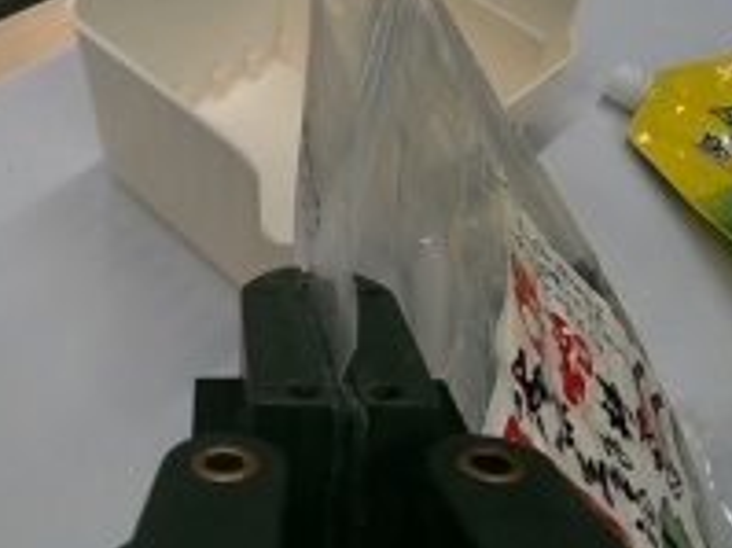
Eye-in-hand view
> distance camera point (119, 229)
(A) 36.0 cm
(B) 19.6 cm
(A) 36.0 cm
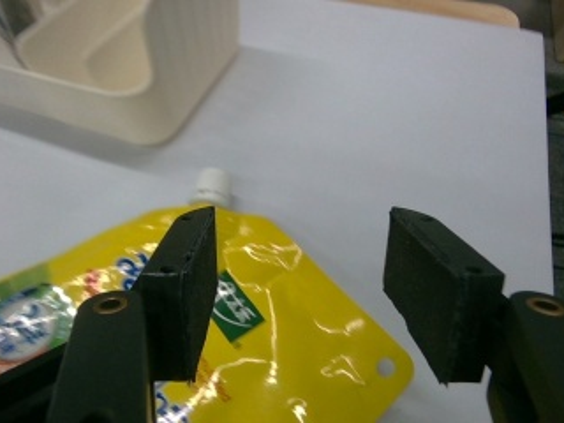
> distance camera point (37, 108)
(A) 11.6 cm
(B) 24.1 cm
(B) 24.1 cm
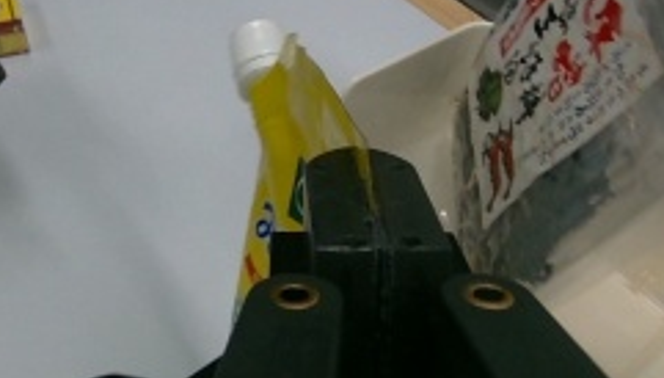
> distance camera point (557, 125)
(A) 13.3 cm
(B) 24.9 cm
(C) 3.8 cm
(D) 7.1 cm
(B) 24.9 cm
